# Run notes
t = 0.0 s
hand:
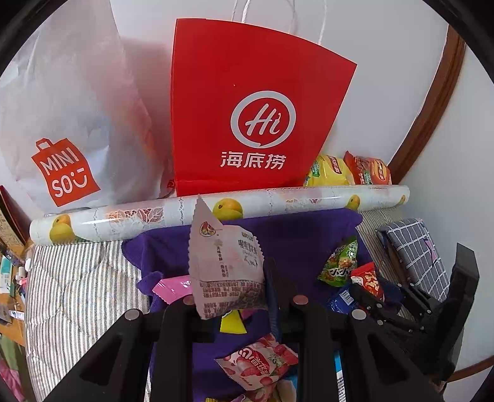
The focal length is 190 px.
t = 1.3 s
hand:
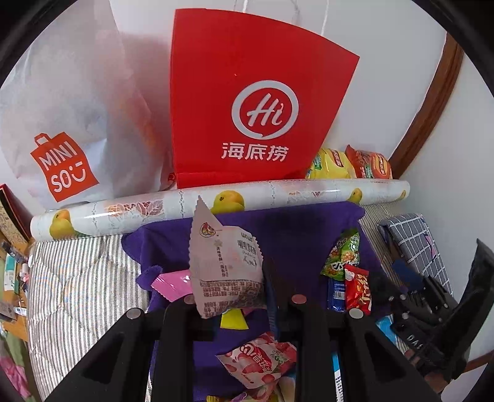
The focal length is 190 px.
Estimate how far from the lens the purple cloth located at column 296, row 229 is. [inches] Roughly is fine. Approximately 11 inches
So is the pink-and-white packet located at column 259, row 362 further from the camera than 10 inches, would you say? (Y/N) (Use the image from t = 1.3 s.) N
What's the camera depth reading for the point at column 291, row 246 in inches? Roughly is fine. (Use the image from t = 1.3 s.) Approximately 11 inches
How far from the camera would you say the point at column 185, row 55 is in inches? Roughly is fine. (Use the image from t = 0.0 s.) Approximately 6 inches
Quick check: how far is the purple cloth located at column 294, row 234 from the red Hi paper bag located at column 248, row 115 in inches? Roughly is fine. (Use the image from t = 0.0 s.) Approximately 8 inches
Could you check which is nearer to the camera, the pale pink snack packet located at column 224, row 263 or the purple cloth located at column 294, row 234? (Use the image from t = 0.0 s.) The pale pink snack packet
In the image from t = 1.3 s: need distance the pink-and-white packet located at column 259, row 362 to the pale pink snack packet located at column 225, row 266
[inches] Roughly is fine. Approximately 6 inches
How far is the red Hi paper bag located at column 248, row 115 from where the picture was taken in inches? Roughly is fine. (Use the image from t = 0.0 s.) Approximately 9 inches
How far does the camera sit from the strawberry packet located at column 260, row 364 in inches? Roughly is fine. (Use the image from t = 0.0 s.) Approximately 6 inches
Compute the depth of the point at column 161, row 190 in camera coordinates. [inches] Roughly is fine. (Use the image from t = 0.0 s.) Approximately 12 inches
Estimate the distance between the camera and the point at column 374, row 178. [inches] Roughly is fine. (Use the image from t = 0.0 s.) Approximately 18 inches
